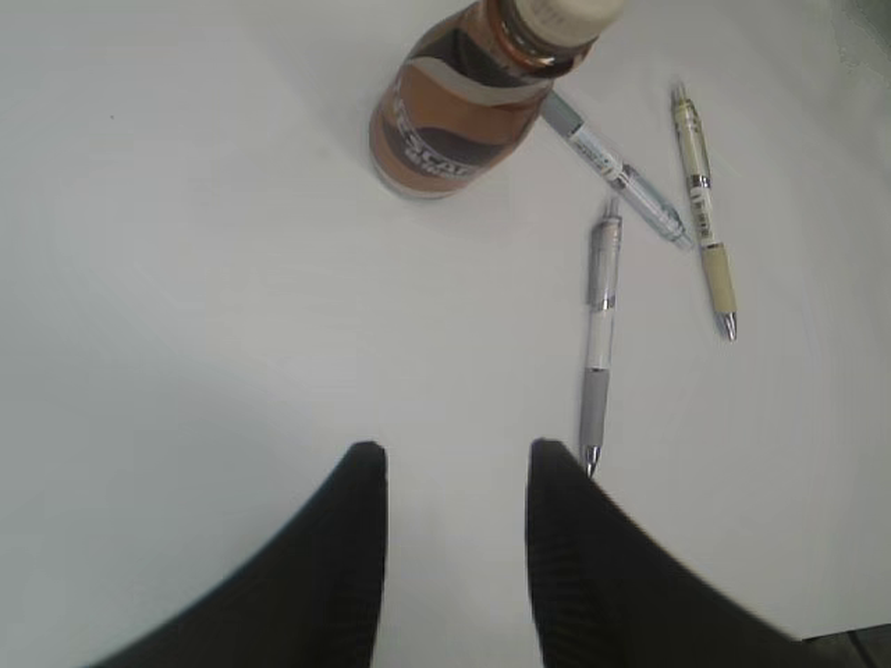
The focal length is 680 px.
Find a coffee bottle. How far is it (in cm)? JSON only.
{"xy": [465, 96], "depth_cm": 24.2}
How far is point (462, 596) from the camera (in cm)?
33.3
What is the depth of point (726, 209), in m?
0.408
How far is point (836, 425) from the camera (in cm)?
42.0
